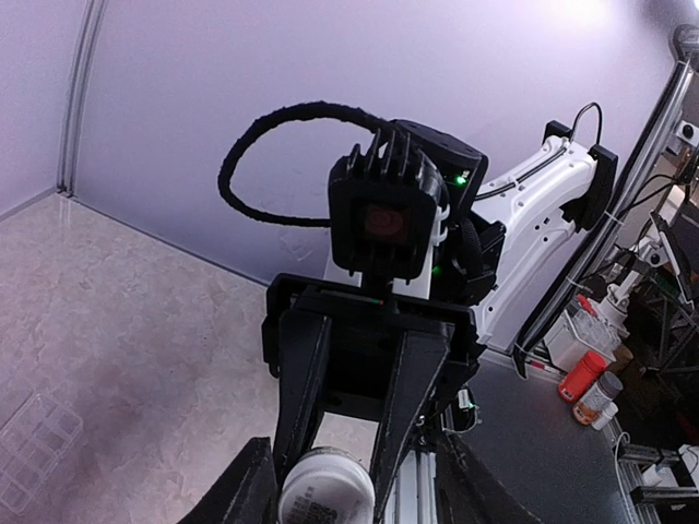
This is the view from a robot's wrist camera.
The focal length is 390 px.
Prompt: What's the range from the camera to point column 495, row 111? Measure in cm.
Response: 55.2

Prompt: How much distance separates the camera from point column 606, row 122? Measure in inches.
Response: 20.8

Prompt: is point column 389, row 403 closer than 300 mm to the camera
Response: yep

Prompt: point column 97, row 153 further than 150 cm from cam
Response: nope

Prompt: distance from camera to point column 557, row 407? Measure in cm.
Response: 64.7

